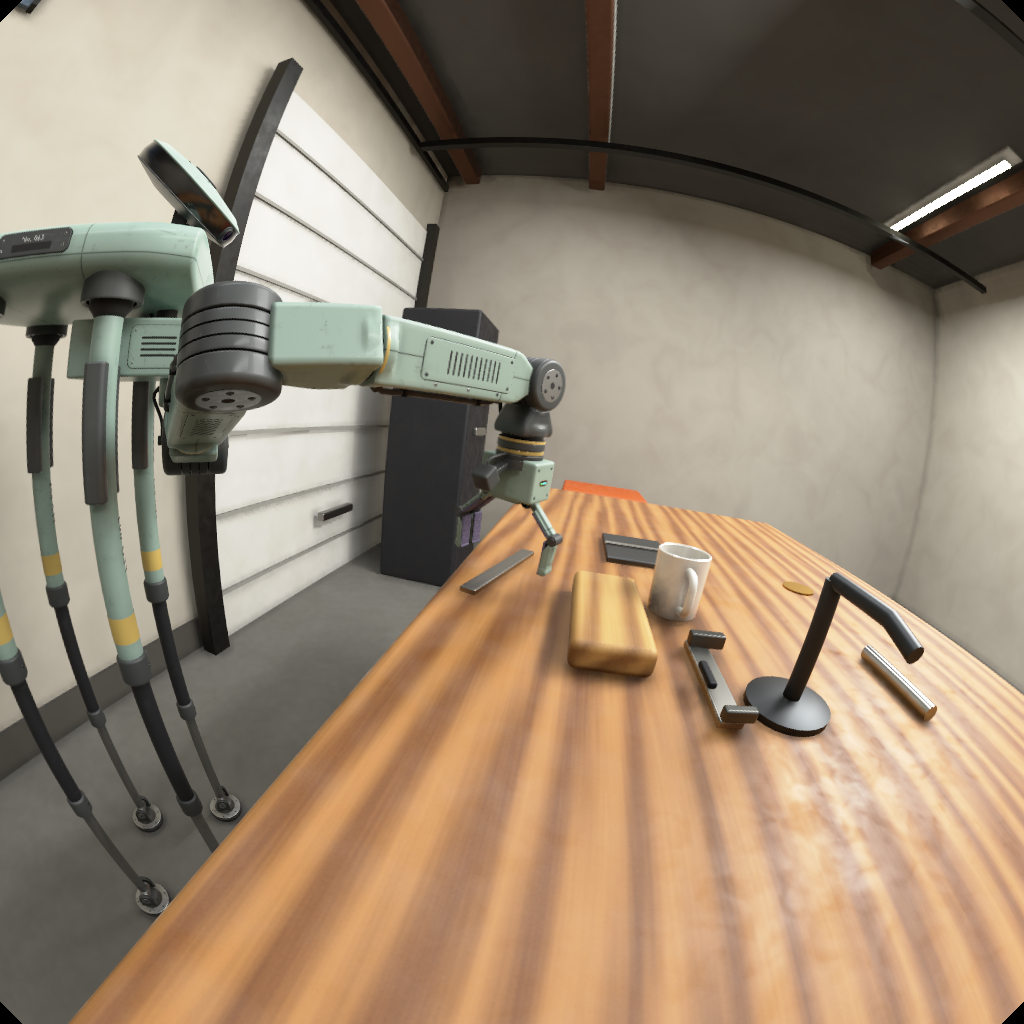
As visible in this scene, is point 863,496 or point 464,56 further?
point 863,496

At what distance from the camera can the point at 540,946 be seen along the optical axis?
13.0 centimetres

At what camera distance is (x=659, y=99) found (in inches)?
67.19

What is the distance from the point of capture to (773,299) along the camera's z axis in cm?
292.7

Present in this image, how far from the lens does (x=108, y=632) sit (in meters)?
1.001

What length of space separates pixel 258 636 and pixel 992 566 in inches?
203.28

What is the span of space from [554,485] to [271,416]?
2.346 m

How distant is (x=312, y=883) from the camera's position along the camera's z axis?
144 mm

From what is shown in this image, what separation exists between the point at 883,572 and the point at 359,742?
16.089 feet

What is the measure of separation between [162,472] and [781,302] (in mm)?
4397

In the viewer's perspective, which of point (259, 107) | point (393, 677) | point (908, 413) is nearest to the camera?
point (393, 677)

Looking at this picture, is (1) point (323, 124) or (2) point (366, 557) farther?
(2) point (366, 557)

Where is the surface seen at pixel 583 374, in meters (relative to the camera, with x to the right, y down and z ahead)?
(0.587, -1.128, 3.348)

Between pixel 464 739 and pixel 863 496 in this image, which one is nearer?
pixel 464 739

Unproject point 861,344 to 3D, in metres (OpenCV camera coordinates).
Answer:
(3.264, -1.564, 2.828)

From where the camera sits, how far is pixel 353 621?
6.676 feet

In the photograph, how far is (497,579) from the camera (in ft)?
2.006

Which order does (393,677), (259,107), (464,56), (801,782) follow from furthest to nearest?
(464,56), (259,107), (393,677), (801,782)

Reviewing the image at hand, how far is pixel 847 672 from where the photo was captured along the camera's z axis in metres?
0.398

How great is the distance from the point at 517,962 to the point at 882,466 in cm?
463.1

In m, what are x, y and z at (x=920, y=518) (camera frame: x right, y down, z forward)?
(4.167, 0.066, 2.938)

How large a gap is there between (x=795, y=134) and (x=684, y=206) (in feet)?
4.503

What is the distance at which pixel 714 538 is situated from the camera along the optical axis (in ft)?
3.497
